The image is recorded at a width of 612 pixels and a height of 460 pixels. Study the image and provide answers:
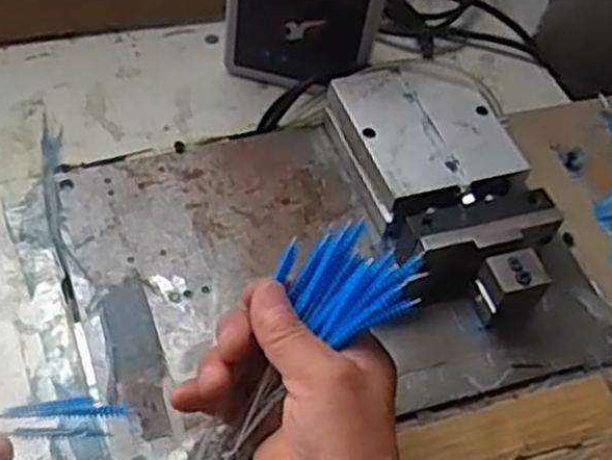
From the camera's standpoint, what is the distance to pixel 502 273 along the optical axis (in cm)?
47.3

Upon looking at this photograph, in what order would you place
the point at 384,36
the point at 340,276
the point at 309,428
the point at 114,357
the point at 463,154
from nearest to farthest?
1. the point at 309,428
2. the point at 340,276
3. the point at 114,357
4. the point at 463,154
5. the point at 384,36

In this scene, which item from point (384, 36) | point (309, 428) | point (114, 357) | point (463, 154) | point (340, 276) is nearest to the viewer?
point (309, 428)

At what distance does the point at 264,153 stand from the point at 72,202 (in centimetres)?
14.0

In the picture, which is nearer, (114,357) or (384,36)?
(114,357)

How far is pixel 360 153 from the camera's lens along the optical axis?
20.92 inches

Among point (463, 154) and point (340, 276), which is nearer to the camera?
point (340, 276)

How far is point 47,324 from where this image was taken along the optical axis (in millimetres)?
467

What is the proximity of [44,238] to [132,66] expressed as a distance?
181 millimetres

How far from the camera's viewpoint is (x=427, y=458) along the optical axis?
445 millimetres

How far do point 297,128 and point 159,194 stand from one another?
12.2 cm

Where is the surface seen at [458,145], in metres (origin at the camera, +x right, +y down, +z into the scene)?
(0.098, -0.054, 0.533)

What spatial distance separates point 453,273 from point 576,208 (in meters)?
0.133

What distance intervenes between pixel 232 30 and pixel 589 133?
28.1 centimetres

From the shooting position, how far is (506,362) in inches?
18.94

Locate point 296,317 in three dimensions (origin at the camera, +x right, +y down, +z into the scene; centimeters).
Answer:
(-0.5, 4.2, 38.1)

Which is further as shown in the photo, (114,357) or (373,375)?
(114,357)

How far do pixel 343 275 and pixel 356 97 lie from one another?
201mm

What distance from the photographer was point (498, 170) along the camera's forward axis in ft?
1.737

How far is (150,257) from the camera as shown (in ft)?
1.619

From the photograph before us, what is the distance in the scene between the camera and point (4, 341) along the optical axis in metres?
0.455

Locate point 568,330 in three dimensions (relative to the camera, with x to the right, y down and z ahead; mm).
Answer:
(160, 62, 504)

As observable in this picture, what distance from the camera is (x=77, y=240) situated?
1.623 ft
